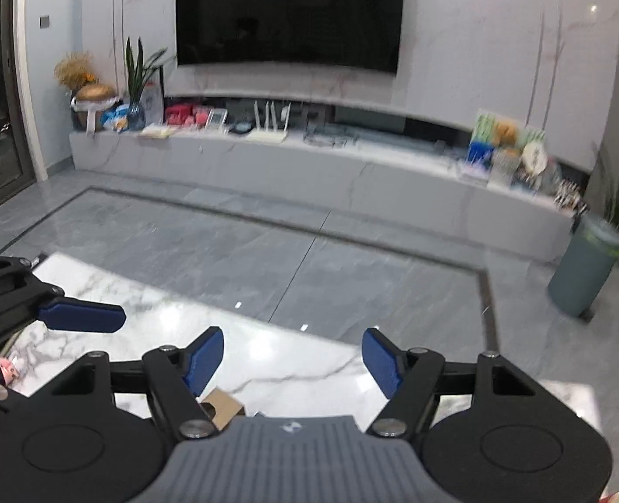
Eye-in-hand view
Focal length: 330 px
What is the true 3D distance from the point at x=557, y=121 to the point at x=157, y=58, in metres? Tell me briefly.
2.23 m or so.
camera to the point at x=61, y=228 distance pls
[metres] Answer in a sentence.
I'd say 1.35 m.
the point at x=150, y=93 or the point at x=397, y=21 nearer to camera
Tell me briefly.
The point at x=397, y=21, by the look of it.
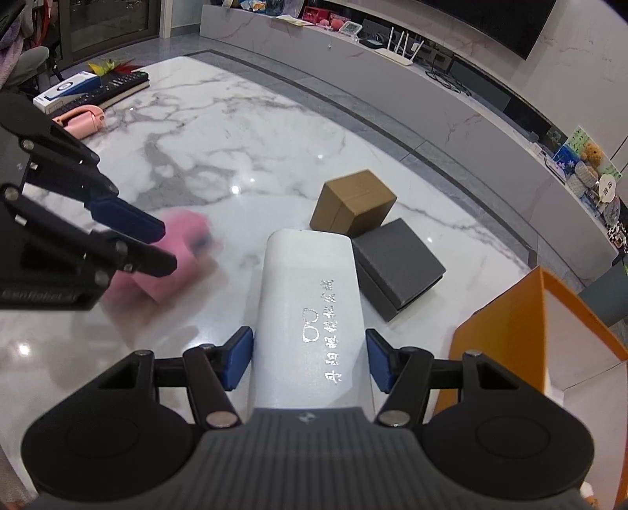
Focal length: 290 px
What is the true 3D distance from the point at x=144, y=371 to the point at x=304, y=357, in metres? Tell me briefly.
0.07 m or so.
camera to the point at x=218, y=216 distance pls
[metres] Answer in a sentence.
I'd say 0.26 m.
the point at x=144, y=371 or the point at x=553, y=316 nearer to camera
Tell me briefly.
The point at x=144, y=371, by the look of it.
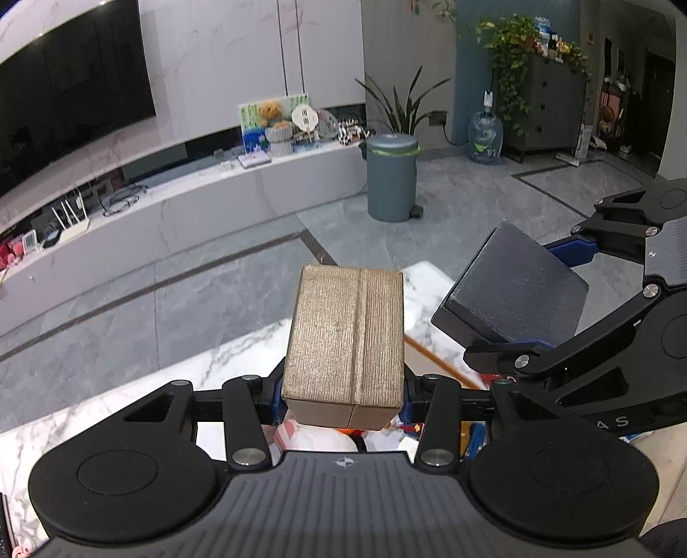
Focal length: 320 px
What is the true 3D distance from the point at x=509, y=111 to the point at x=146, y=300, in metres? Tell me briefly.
2.34 m or so.
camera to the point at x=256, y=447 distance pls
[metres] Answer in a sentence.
I'd say 0.06 m.
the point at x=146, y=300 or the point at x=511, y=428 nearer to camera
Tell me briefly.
The point at x=511, y=428, by the look of it.
